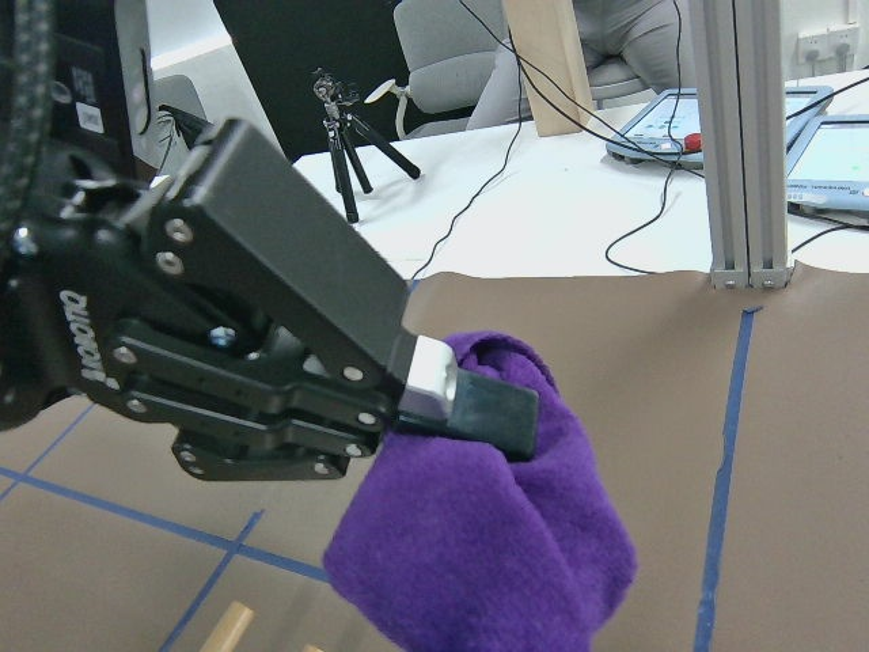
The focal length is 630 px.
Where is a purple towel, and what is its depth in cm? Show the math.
Position in the image: (463, 549)
Opposite edges: (383, 444), (622, 597)
Apparent size = √((622 − 383)² + (597 − 444)²) = 284 px
Physical size ≈ 8.1 cm
Depth = focal length × physical size ÷ apparent size = 630 × 8.1 ÷ 284 = 18.0 cm
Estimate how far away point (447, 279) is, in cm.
80.5
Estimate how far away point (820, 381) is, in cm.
50.2
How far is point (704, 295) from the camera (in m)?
0.621
